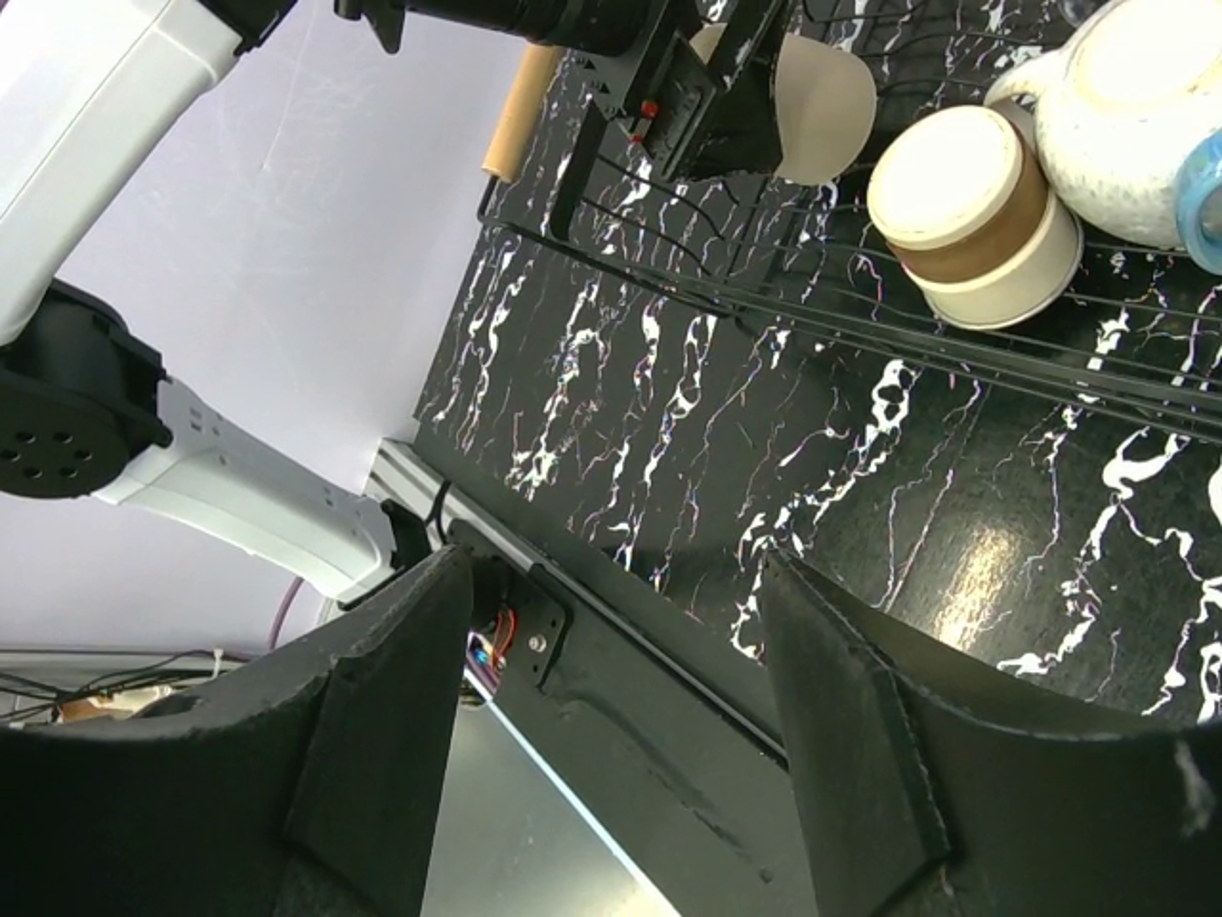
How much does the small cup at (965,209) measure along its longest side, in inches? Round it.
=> About 4 in.
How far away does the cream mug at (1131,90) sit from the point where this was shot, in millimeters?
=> About 274 mm.
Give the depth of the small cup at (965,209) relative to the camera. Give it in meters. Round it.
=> About 0.31 m.
